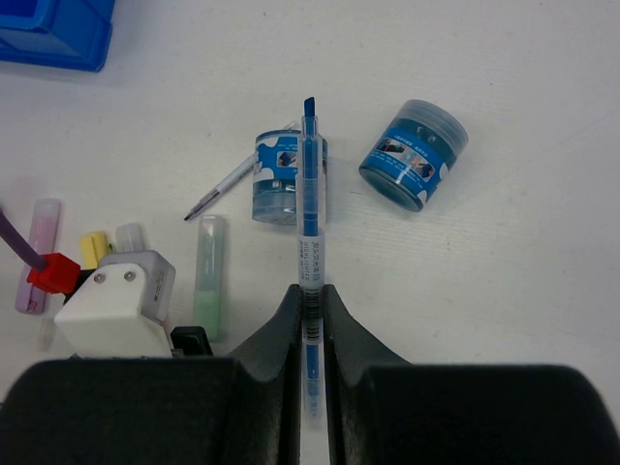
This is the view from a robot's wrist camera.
- dist the grey-tipped pen at [221, 189] to the thin blue pen at [308, 194] (m)? Number only.
= 0.264
- How far apart are point [400, 63] and point [462, 205] in real space, point to point (m)? Number only.
= 0.150
- the grey-tipped pen at [221, 189] further than 0.2 meters from cam
= Yes
